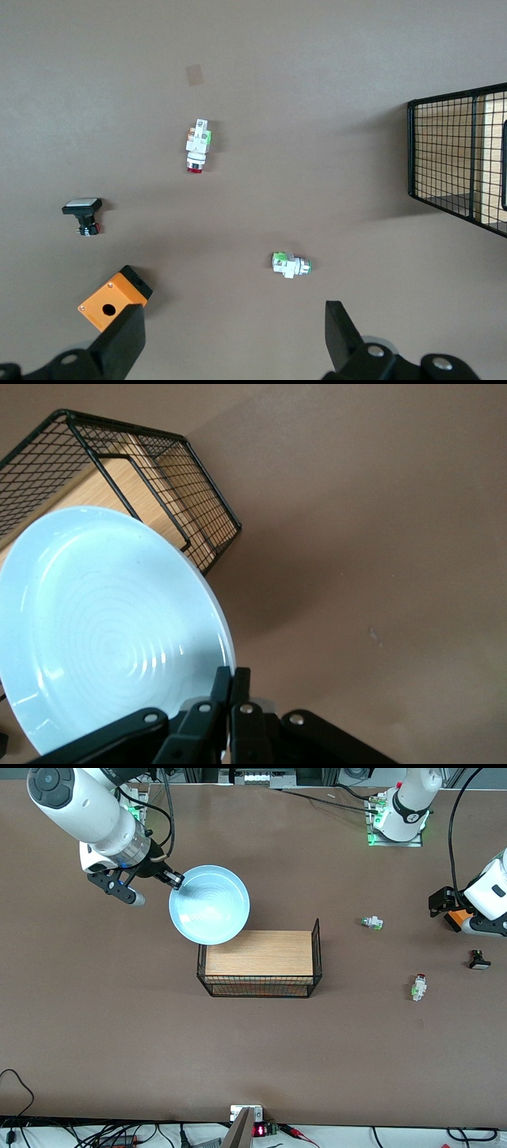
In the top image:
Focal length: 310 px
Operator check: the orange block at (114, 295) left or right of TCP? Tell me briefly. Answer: Hmm, left.
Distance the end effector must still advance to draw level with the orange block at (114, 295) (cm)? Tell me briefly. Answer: Still 31.4 centimetres.
